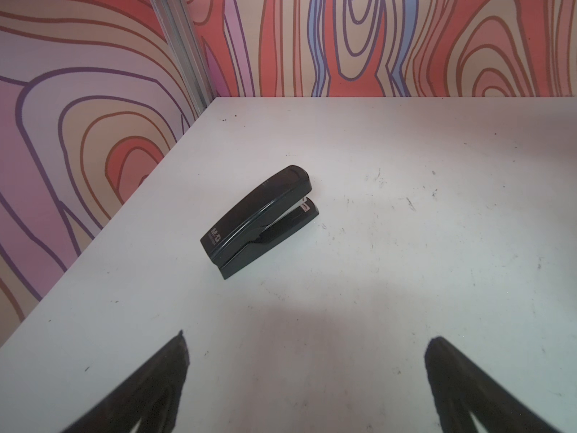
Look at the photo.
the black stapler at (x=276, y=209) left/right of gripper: Left
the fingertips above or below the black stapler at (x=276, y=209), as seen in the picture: Below
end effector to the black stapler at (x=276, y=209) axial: 114 millimetres
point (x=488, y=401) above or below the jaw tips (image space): Below
